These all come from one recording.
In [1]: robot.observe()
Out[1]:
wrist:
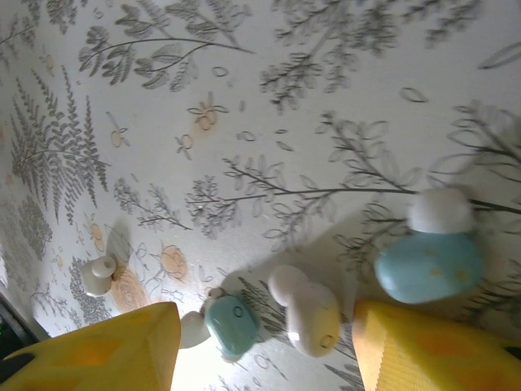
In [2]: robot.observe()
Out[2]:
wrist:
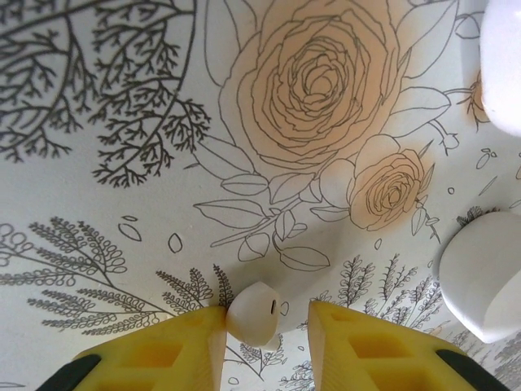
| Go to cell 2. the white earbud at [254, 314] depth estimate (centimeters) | 8.4 |
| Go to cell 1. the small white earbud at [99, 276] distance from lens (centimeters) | 17.5 |
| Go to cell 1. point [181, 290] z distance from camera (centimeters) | 14.7 |
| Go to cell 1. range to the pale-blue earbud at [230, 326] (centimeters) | 11.4 |
